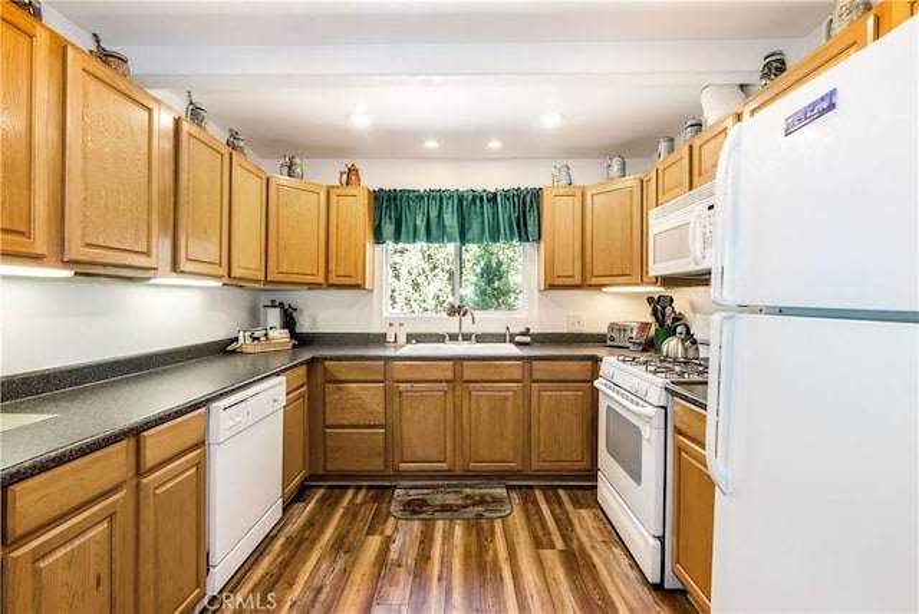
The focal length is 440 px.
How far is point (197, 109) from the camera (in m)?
2.381
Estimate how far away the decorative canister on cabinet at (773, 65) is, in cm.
197.6
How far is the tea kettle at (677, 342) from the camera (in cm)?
267.4
